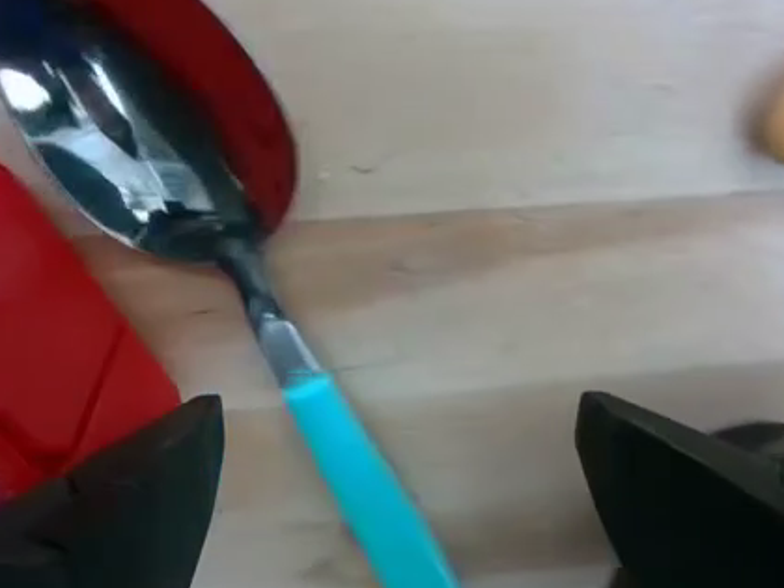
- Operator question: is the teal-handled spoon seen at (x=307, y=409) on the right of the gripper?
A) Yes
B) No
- B)
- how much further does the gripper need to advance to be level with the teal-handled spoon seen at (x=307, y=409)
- 0.019m
